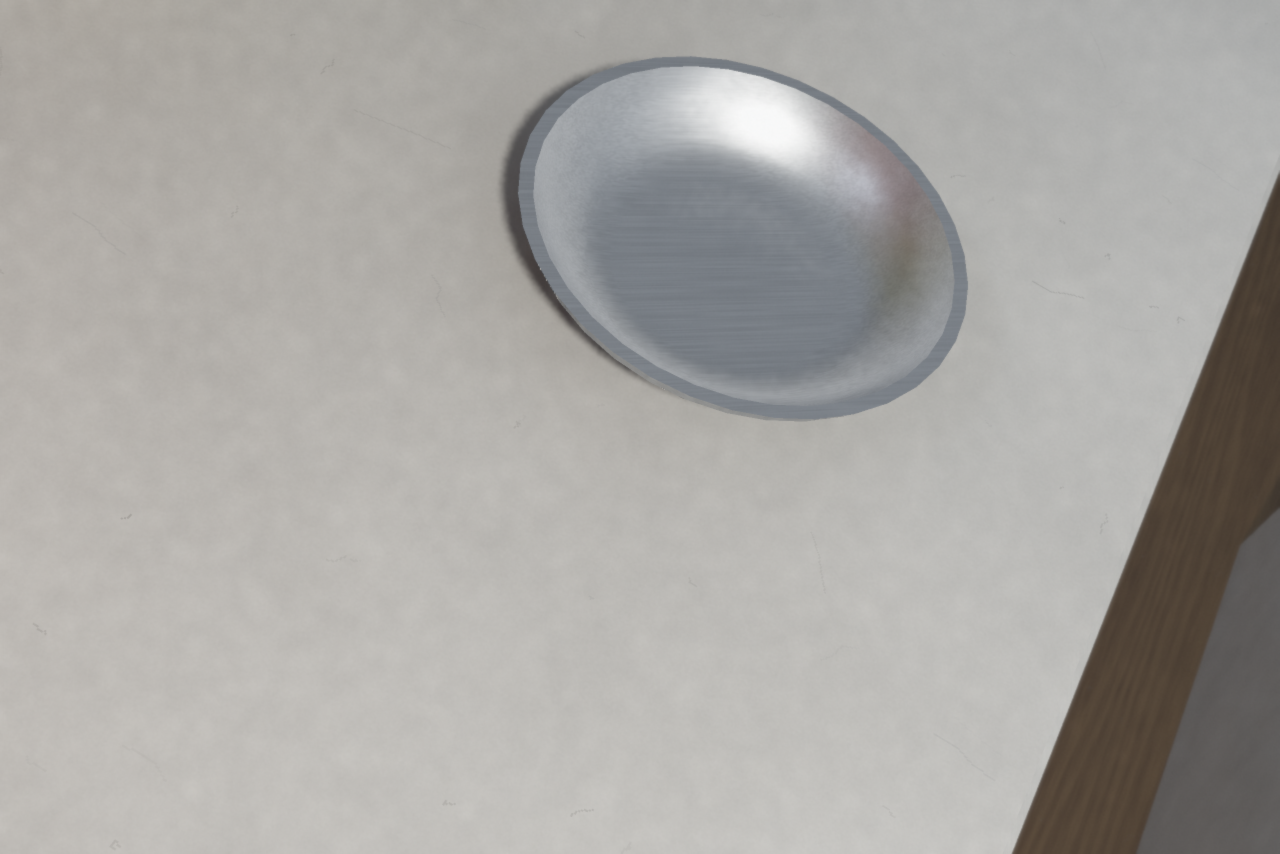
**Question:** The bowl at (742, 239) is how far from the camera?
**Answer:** 37.3 cm

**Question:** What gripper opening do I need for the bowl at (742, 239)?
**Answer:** 9.4 cm

